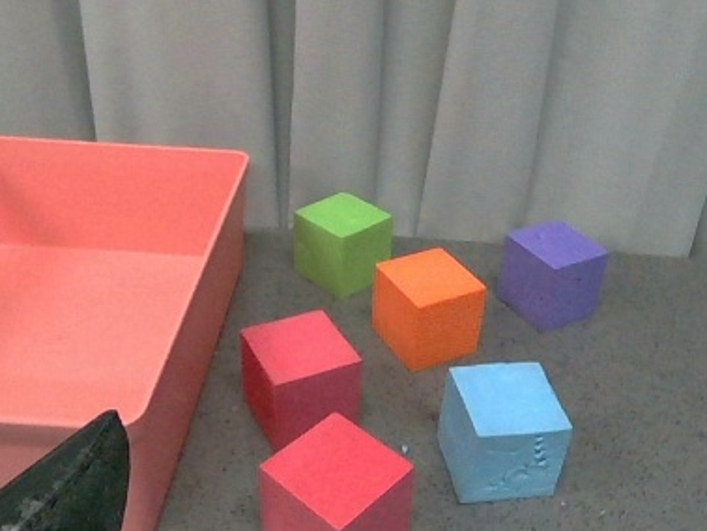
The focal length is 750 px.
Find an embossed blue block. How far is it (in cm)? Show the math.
Pixel: (505, 429)
Endpoints: (498, 363), (511, 499)
Apparent span = √((511 - 498)² + (499 - 363)²) = 137 px
True span ≈ 8.2 cm
Depth = focal length · true span / apparent span = 750 · 8.2 / 137 = 44.9 cm
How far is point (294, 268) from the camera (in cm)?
66.7
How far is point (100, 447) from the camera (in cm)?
8.8
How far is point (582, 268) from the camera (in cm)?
58.9
